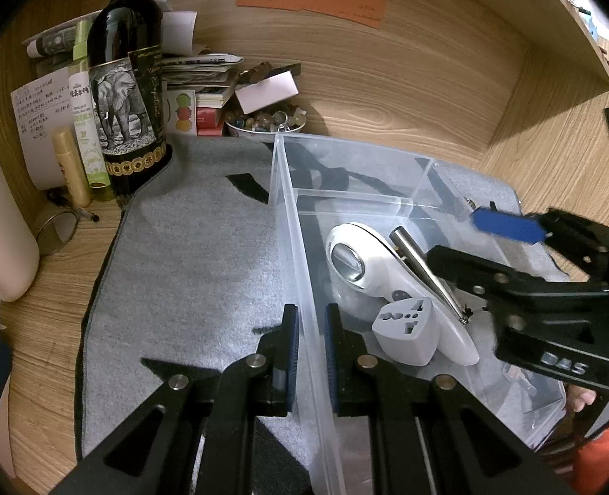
Give me the range from the camera to the grey mat located at (188, 254). (Unit: cm) Just the number.
Answer:
19.2
Give the pixel coordinates of a wooden desk.
Answer:
(395, 85)
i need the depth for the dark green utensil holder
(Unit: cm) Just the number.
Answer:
not in frame
Locate the grey plug adapter with one point.
Answer:
(407, 328)
What's the spatial distance between the surface at (219, 204) and the surface at (340, 287) (cm)? Just the number.
Answer:
13.6
